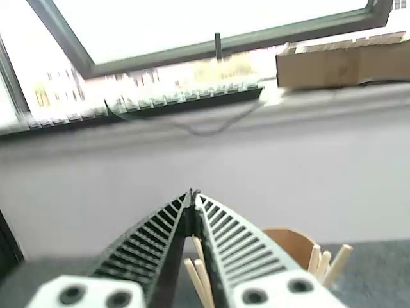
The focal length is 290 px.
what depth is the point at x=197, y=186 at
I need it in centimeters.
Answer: about 54.1 cm
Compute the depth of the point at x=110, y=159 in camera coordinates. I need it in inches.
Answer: about 21.4 in
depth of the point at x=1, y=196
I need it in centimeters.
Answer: about 61.9 cm
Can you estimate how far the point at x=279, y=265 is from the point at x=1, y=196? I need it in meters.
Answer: about 0.706 m
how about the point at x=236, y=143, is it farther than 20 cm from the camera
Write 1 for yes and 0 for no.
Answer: 1
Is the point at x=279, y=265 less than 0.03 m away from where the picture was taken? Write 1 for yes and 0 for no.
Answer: 0
